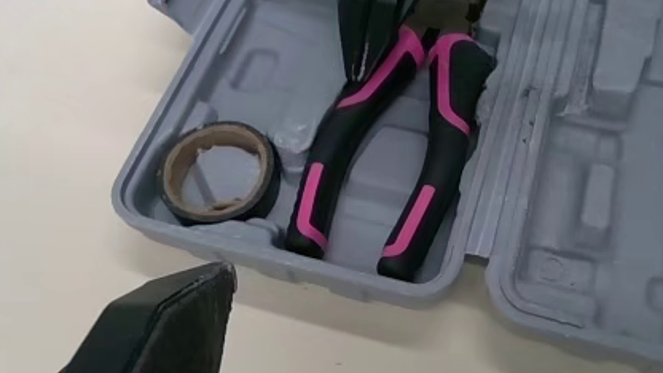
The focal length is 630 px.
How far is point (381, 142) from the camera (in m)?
0.226
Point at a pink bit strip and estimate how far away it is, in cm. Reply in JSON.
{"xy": [408, 228], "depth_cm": 19.3}
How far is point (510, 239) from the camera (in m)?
0.190
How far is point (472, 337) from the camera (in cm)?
20.1
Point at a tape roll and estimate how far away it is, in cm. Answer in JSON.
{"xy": [257, 203], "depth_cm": 20.8}
